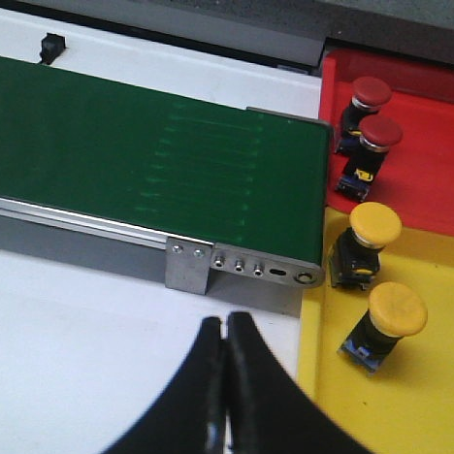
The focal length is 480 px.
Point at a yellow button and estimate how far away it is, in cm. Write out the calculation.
Position in the image: (397, 309)
Opposite edges: (369, 309), (426, 309)
Size in pixels = 426 - 369 = 57 px
Actual size ≈ 3.7 cm
Distance = focal length × actual size / size in pixels = 480 × 3.7 / 57 = 31.2 cm
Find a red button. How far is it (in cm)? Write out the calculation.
Position in the image: (372, 91)
Opposite edges: (354, 91), (391, 91)
Size in pixels = 391 - 354 = 37 px
Actual size ≈ 3.5 cm
Distance = focal length × actual size / size in pixels = 480 × 3.5 / 37 = 45.4 cm
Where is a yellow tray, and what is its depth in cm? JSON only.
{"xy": [451, 398], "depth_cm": 35.0}
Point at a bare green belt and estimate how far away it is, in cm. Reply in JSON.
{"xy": [37, 143], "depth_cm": 36.8}
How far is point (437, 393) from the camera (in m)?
0.35
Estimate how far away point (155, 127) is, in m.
0.39
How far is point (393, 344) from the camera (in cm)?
32.6
